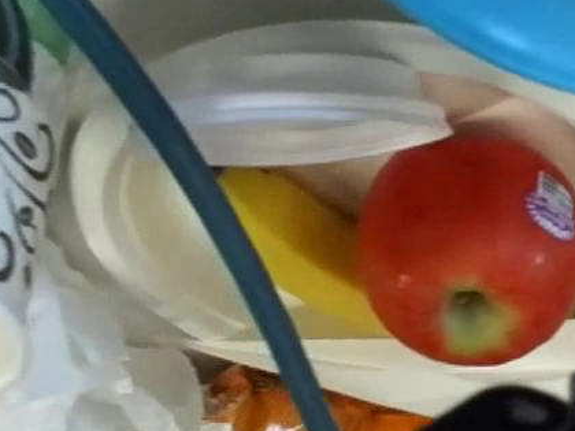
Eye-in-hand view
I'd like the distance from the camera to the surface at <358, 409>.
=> Around 447 mm
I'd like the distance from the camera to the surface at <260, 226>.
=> Around 345 mm
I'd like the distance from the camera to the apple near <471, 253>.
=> Around 292 mm
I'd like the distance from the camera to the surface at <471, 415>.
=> Around 117 mm
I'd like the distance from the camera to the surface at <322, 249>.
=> Around 360 mm
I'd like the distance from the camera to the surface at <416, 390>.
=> Around 400 mm
